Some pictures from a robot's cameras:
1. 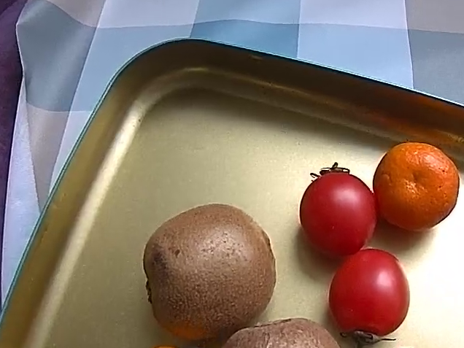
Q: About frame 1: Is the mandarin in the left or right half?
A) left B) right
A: B
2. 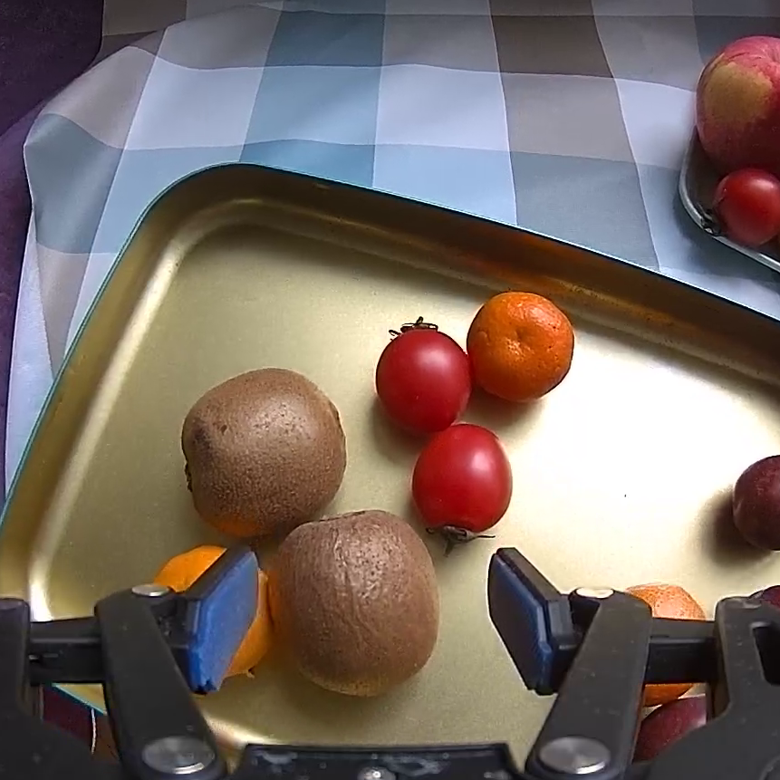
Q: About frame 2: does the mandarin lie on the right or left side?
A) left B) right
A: B
